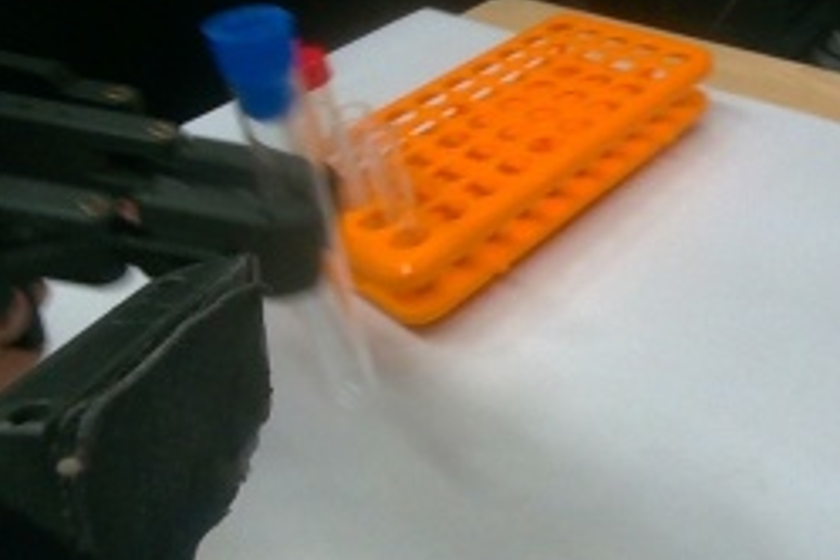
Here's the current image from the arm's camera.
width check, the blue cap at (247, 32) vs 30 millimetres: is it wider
no
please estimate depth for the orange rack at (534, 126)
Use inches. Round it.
Roughly 15 inches.
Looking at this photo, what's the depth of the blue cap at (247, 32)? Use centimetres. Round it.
I'd estimate 15 centimetres.
